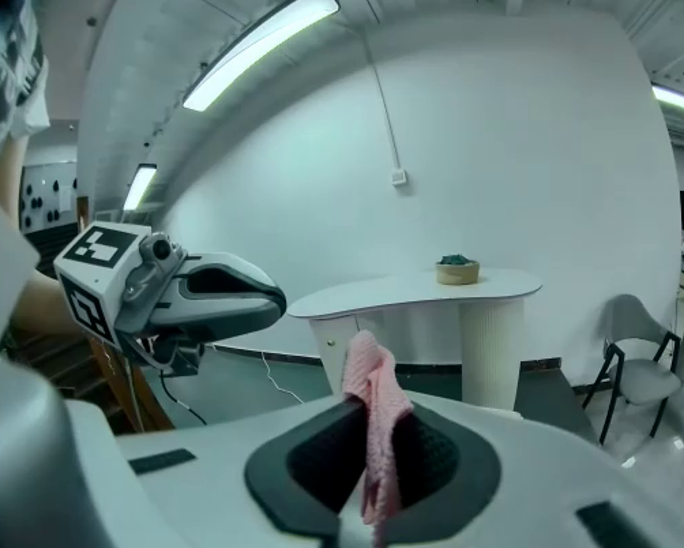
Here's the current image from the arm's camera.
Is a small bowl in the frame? yes
